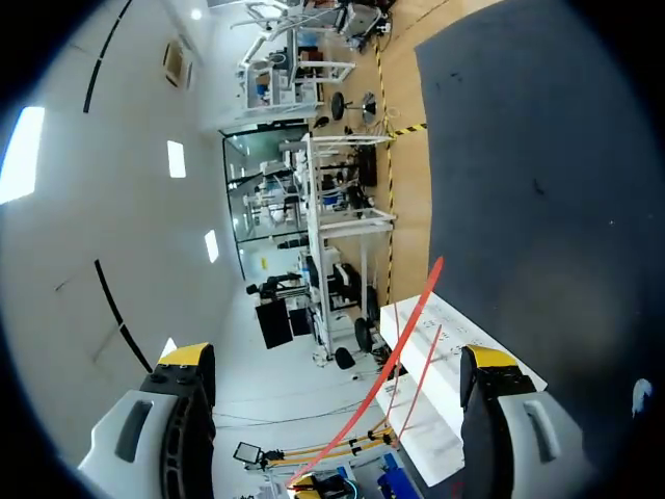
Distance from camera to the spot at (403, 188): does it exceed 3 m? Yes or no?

no

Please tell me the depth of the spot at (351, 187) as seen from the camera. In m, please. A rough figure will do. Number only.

2.7

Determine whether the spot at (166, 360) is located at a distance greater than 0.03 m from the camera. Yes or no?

yes

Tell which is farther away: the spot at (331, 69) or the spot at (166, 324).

spot at (331, 69)

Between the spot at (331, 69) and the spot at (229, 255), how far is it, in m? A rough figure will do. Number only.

4.7

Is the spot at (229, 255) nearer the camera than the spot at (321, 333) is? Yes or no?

no

